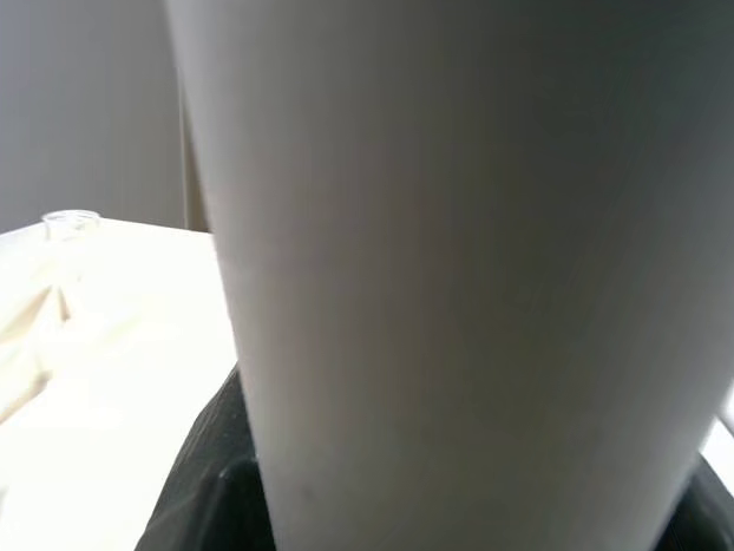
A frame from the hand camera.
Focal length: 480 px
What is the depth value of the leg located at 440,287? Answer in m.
0.049 metres.

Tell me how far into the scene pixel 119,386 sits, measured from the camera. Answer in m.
0.281 metres.

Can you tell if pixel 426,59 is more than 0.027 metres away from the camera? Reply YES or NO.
YES.

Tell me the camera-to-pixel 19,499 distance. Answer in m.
0.201 metres.

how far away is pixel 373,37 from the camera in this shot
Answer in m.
0.043 metres.

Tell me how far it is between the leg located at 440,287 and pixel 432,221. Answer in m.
0.007 metres.

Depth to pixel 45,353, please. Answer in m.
0.303 metres.

